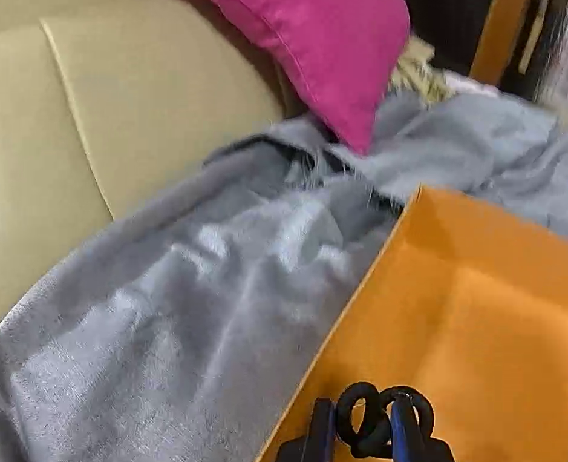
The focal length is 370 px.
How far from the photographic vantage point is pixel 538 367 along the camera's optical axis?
194 mm

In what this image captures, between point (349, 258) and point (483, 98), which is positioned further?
point (483, 98)

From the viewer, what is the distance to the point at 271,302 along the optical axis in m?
0.26

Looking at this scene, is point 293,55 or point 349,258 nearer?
point 349,258

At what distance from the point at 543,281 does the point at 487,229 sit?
63mm

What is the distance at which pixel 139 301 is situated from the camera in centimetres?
24.8

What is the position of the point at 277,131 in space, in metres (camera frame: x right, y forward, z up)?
(-0.009, 0.360, 0.098)

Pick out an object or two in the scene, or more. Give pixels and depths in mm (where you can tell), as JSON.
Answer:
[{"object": "orange box", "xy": [516, 316], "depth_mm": 229}, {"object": "pink cushion", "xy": [286, 2], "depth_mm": 298}, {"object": "knotted black hair tie", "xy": [372, 419]}, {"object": "cream leather sofa", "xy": [26, 141]}]

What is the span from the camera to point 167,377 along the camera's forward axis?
8.26 inches

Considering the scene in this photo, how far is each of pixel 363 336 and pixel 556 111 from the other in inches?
37.05

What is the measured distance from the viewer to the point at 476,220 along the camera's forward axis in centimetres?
24.3

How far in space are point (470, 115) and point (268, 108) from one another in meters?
0.27

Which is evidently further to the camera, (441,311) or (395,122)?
(395,122)

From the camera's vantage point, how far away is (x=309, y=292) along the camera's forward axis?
0.26m

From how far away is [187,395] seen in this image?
201 millimetres

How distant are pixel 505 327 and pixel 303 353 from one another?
0.14 meters

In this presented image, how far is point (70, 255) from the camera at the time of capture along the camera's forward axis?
25.0cm

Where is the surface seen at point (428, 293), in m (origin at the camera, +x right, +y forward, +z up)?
(0.102, 0.247, -0.043)
